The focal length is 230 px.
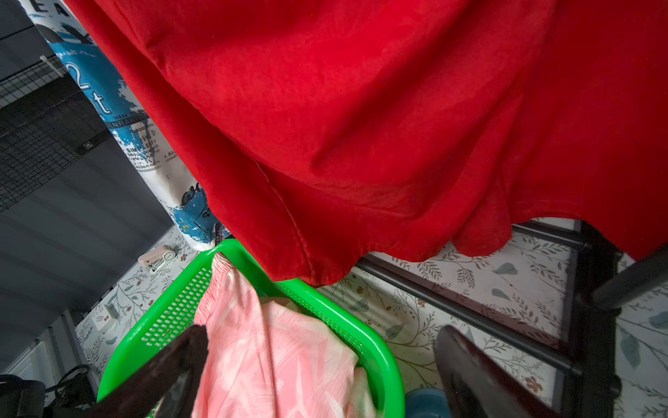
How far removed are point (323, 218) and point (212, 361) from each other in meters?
0.23

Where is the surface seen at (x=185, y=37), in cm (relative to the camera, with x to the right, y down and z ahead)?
(-7.8, -8.8, 13.2)

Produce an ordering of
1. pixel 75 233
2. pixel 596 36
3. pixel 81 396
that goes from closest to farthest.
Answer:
pixel 596 36, pixel 81 396, pixel 75 233

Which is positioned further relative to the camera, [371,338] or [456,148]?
[371,338]

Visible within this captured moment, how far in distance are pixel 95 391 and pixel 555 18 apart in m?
0.77

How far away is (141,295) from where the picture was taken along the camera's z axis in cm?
52.7

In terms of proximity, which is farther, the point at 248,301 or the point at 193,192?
the point at 248,301

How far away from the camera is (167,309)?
15.00 inches

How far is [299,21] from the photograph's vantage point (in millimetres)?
135

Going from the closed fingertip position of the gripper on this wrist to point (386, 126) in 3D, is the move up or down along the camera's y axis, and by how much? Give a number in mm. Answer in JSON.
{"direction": "up", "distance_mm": 107}

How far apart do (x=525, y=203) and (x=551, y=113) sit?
12.0cm

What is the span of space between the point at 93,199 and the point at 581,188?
0.89m

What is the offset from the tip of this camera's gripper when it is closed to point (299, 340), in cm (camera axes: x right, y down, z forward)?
(-3.2, 10.9, 20.3)

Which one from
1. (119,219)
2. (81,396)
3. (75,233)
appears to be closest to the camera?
(81,396)

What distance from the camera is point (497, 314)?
319 millimetres

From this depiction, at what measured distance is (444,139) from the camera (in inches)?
7.47

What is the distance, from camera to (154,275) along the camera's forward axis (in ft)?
1.80

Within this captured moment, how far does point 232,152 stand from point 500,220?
1.041ft

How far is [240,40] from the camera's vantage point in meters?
0.14

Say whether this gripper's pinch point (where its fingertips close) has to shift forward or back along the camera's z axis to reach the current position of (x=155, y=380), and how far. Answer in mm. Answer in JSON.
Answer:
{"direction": "back", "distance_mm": 32}

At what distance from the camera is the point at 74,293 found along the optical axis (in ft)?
1.90

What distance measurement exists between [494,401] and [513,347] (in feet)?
1.03

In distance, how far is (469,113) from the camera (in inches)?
7.04

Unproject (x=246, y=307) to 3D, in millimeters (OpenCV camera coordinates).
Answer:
(-106, 129, 319)

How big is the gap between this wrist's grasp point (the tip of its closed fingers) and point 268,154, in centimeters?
13.3

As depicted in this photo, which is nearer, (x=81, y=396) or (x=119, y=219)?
(x=81, y=396)

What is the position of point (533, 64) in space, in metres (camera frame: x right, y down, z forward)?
(0.163, -0.101, 0.180)
